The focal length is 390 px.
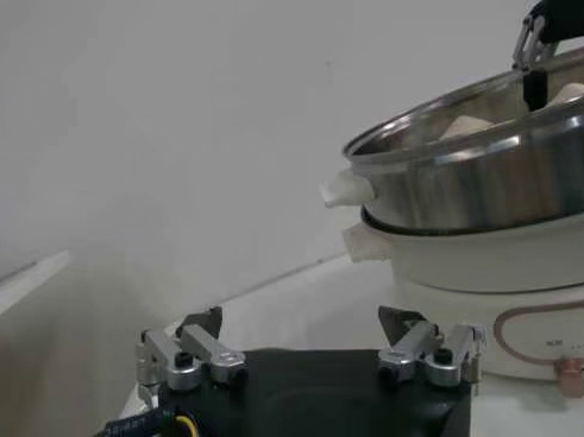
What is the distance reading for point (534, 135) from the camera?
0.813 feet

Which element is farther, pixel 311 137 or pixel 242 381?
pixel 311 137

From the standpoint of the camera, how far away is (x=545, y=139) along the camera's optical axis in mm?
246

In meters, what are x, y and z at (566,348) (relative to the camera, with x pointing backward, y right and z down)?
(-0.291, 0.203, 0.096)

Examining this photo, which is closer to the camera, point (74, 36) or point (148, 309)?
point (74, 36)

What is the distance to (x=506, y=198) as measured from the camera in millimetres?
268

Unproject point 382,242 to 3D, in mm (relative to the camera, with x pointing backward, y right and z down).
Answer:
(-367, 84, 23)

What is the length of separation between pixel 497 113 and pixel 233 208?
0.43m

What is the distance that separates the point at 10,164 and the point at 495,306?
75.5 cm

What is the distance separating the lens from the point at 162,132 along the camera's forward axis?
0.66 m

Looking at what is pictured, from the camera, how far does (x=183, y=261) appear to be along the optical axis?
28.24 inches

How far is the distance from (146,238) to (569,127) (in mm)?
639

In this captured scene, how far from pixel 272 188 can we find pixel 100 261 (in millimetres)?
346

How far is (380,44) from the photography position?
64.8 centimetres

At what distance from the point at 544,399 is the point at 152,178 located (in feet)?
2.02

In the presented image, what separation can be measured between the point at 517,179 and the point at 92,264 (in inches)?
27.29

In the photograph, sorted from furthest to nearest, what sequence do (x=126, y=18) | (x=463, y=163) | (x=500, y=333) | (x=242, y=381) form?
(x=126, y=18) > (x=500, y=333) > (x=463, y=163) > (x=242, y=381)

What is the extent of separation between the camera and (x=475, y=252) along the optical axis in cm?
29.5

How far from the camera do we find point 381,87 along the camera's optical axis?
665mm

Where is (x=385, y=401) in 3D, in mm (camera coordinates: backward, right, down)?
(-138, 33, 65)

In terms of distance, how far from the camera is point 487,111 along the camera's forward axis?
0.47 meters

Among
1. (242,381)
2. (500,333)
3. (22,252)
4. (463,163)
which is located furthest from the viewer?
(22,252)
